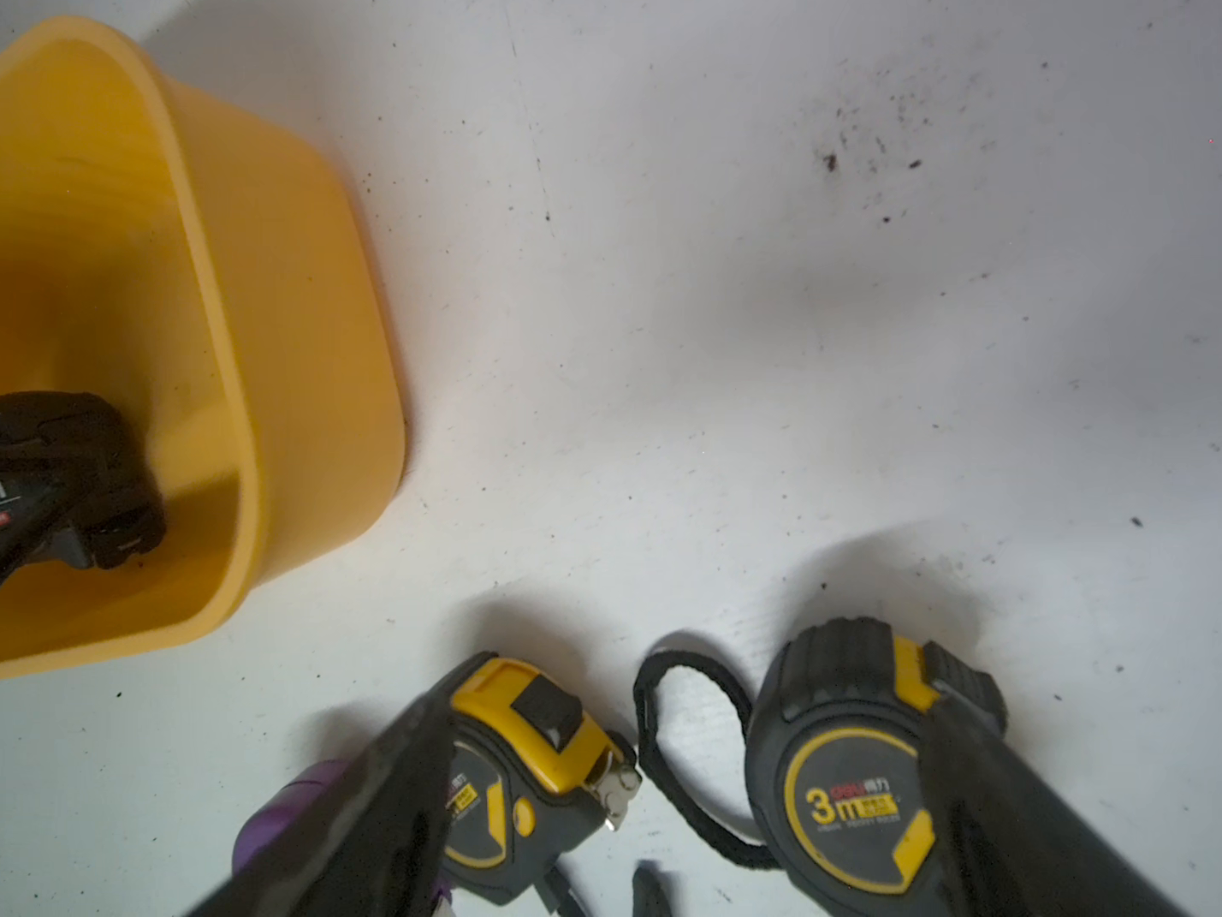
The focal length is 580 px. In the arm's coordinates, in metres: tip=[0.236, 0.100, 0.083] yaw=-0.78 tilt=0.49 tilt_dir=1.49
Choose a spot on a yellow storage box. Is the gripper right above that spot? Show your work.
Yellow storage box: pixel (102, 237)
Going straight down, the gripper lands at: (765, 559)
Gap right in the image ≈ -0.283 m
Gap up in the image ≈ 0.097 m
Image right, in the arm's axes = (cos(yaw), sin(yaw)) = (cos(-0.78), sin(-0.78)) = (0.711, -0.703)
Image up, in the arm's axes = (-sin(yaw), cos(yaw)) = (0.703, 0.711)
Move = gap right × image right + gap up × image up = -0.283 × (0.711, -0.703) + 0.097 × (0.703, 0.711) = (-0.133, 0.268) m
Target = tip + move = (0.236, 0.100) + (-0.133, 0.268) = (0.103, 0.368) m
Length of the move = √((-0.133)² + 0.268²) = 0.299 m
Lined up (within 0.02 m)? 0.299 ≥ 0.02, so no
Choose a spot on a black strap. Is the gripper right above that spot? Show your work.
Black strap: pixel (747, 854)
Going straight down, the gripper lands at: (765, 559)
Gap right in the image ≈ -0.003 m
Gap up in the image ≈ -0.087 m
Image right, in the arm's axes = (cos(yaw), sin(yaw)) = (cos(-0.78), sin(-0.78)) = (0.711, -0.703)
Image up, in the arm's axes = (-sin(yaw), cos(yaw)) = (0.703, 0.711)
Move = gap right × image right + gap up × image up = -0.003 × (0.711, -0.703) + (-0.087) × (0.703, 0.711) = (-0.063, -0.060) m
Target = tip + move = (0.236, 0.100) + (-0.063, -0.060) = (0.173, 0.040) m
Length of the move = √((-0.063)² + (-0.060)²) = 0.087 m
Lined up (within 0.02 m)? 0.087 ≥ 0.02, so no
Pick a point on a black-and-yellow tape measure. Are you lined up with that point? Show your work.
Black-and-yellow tape measure: pixel (850, 690)
Going straight down, the gripper lands at: (765, 559)
Gap right in the image ≈ 0.026 m
Gap up in the image ≈ -0.014 m
Image right, in the arm's axes = (cos(yaw), sin(yaw)) = (cos(-0.78), sin(-0.78)) = (0.711, -0.703)
Image up, in the arm's axes = (-sin(yaw), cos(yaw)) = (0.703, 0.711)
Move = gap right × image right + gap up × image up = 0.026 × (0.711, -0.703) + (-0.014) × (0.703, 0.711) = (0.009, -0.028) m
Target = tip + move = (0.236, 0.100) + (0.009, -0.028) = (0.245, 0.072) m
Length of the move = √(0.009² + (-0.028)²) = 0.029 m
Lined up (within 0.02 m)? 0.029 ≥ 0.02, so no
